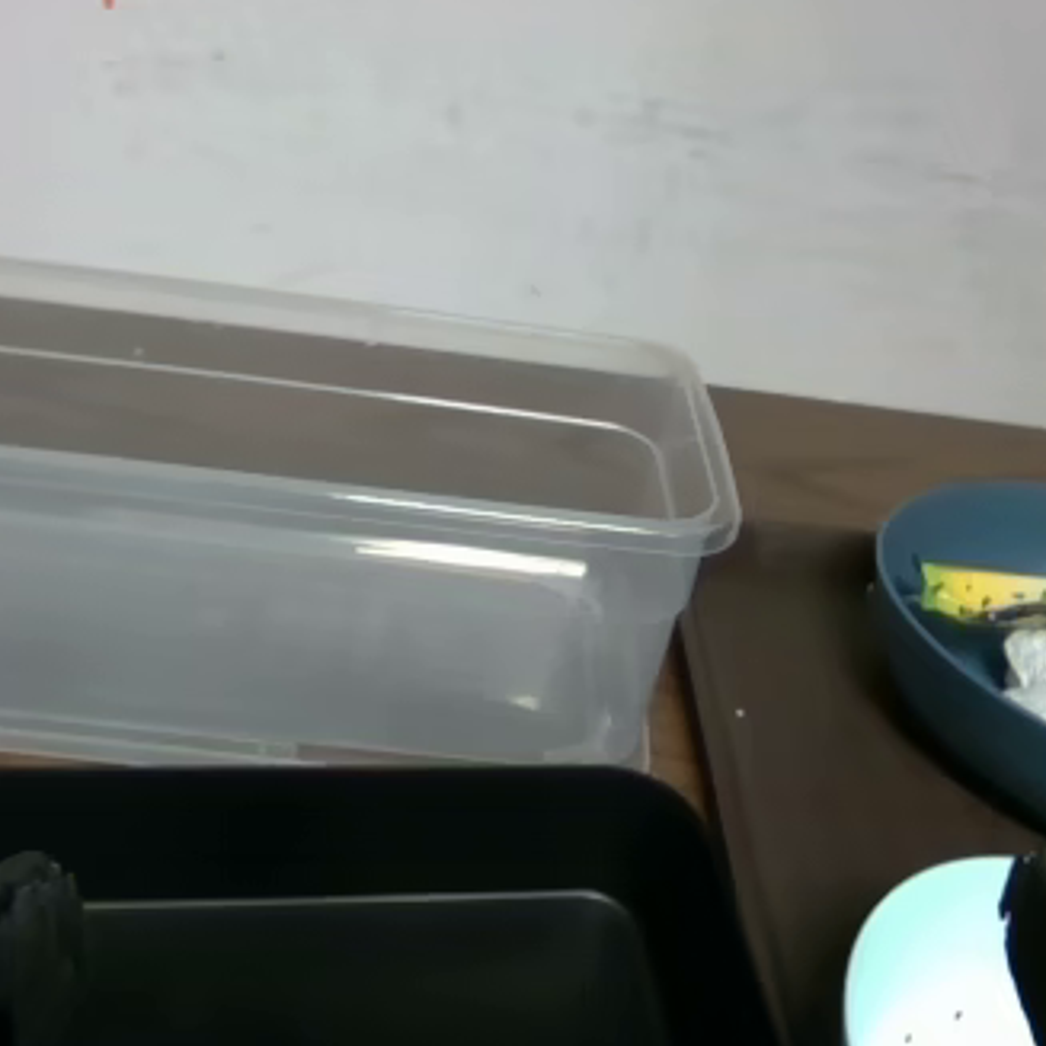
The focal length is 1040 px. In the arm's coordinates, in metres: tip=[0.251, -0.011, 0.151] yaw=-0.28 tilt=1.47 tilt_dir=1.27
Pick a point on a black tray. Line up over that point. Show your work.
Black tray: pixel (391, 935)
Where the gripper would land: below the image
Gap right in the image ≈ -0.011 m
Gap up in the image ≈ 0.112 m
Image right, in the arm's axes = (cos(yaw), sin(yaw)) = (cos(-0.28), sin(-0.28)) = (0.961, -0.276)
Image up, in the arm's axes = (-sin(yaw), cos(yaw)) = (0.276, 0.961)
Move = gap right * image right + gap up * image up = -0.011 * (0.961, -0.276) + 0.112 * (0.276, 0.961) = (0.020, 0.111) m
New position = tip + move = (0.251, -0.011) + (0.020, 0.111) = (0.271, 0.100) m
Distance to move = sqrt(0.020^2 + 0.111^2) = 0.113 m
Lined up before moving (within 0.02 m)? 0.113 >= 0.02, so no
